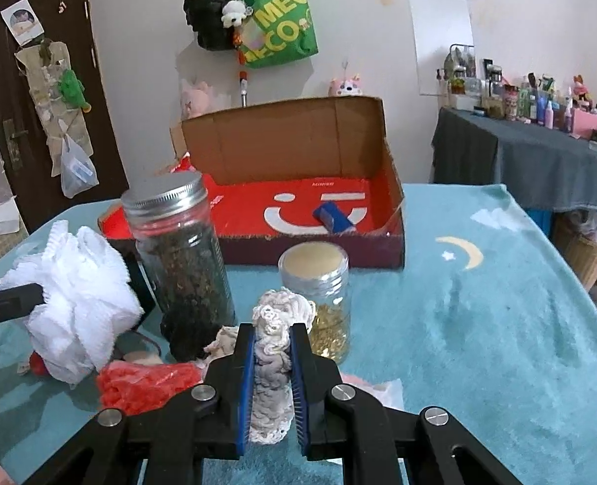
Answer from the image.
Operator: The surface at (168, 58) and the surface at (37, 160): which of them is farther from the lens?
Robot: the surface at (168, 58)
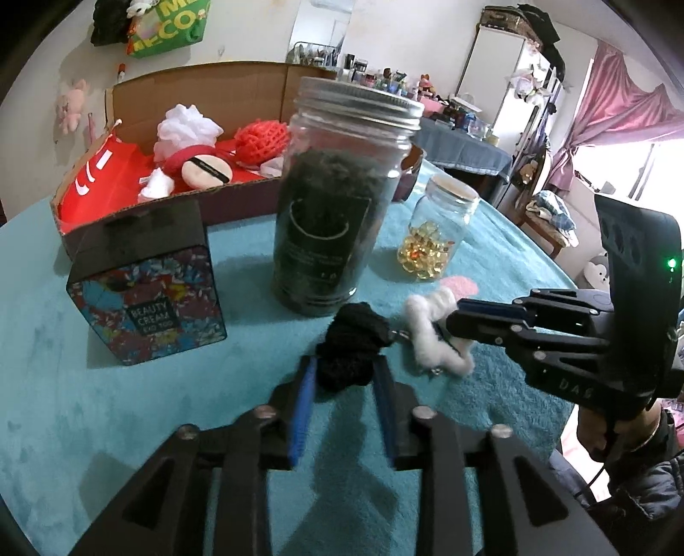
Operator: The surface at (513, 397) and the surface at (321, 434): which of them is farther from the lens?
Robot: the surface at (513, 397)
